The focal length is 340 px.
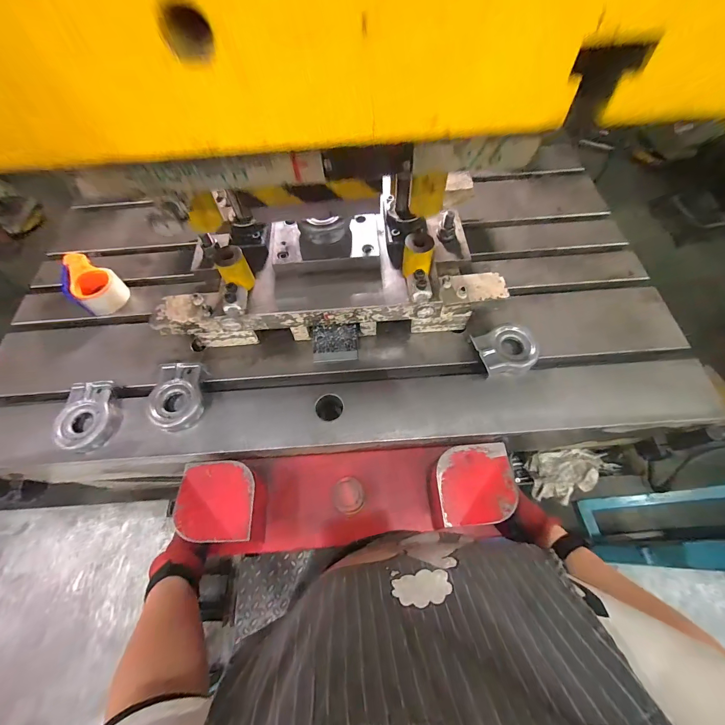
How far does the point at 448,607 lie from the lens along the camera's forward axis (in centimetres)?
23.5

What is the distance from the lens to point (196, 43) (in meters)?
0.161

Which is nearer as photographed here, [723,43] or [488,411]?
[723,43]

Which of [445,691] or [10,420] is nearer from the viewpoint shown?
[445,691]

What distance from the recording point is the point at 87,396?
633 millimetres

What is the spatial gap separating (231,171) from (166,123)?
202 millimetres

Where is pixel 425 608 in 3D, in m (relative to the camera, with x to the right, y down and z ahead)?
(0.044, 0.174, 0.239)

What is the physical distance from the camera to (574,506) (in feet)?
2.914

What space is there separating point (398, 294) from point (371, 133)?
417 millimetres

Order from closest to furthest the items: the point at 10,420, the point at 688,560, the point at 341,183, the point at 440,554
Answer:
the point at 440,554
the point at 341,183
the point at 688,560
the point at 10,420

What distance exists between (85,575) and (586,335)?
1306mm

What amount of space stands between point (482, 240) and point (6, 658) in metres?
1.490

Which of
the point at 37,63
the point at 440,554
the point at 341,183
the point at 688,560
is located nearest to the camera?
the point at 37,63

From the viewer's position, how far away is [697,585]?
2.575 ft

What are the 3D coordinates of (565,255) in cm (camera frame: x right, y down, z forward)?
(46.0, -24.2, 76.6)

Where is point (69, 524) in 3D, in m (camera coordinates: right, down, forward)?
(-0.798, 0.443, 0.921)

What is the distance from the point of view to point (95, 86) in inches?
6.98

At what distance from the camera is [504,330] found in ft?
2.101

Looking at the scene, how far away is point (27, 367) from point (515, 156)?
4.123ft

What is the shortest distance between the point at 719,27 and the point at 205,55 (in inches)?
10.00

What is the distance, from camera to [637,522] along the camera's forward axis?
1484mm

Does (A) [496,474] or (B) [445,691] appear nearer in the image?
(B) [445,691]

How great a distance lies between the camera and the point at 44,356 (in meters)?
0.748
